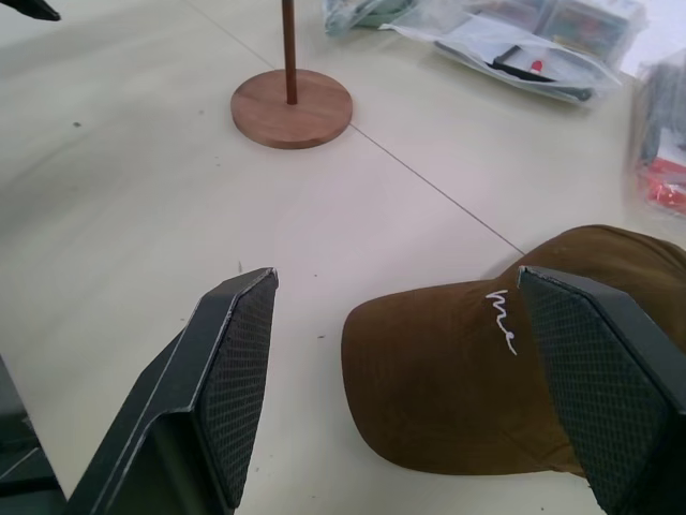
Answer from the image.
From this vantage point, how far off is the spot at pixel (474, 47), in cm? 55.4
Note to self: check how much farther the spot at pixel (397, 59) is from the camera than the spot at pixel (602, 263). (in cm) 30.3
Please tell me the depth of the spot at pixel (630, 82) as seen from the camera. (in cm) 54.7
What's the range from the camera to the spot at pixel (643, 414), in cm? 6.1
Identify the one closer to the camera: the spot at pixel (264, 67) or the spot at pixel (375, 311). spot at pixel (375, 311)
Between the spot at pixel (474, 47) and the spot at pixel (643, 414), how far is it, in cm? 59.2
